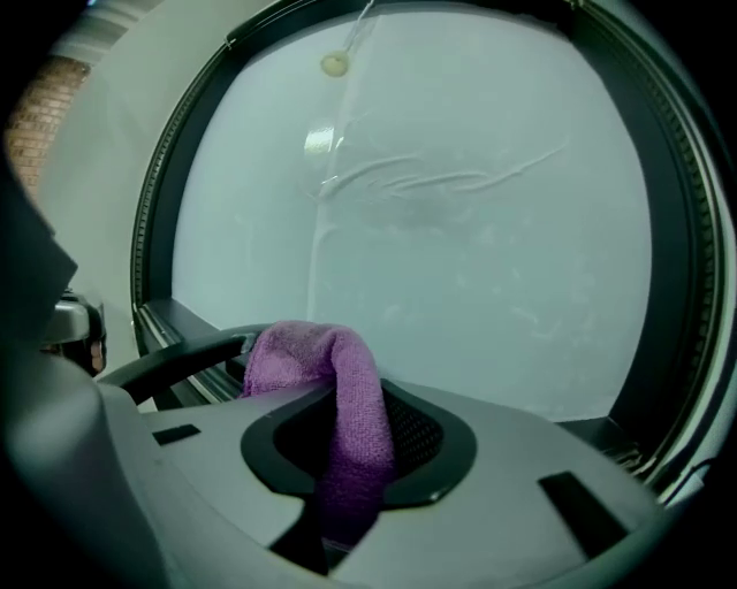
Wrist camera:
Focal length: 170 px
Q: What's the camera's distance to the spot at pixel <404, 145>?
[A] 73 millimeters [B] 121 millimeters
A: B
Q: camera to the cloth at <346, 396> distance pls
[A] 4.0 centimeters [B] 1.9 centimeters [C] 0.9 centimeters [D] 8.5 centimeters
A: D
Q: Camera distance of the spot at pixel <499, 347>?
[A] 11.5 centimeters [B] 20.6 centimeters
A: A
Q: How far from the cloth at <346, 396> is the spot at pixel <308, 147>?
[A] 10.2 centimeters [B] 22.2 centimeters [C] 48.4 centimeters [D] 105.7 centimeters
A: B
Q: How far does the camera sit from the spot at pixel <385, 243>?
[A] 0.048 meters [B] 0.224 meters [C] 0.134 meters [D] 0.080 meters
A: C
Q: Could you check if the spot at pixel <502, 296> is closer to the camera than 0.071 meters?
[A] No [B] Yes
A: A
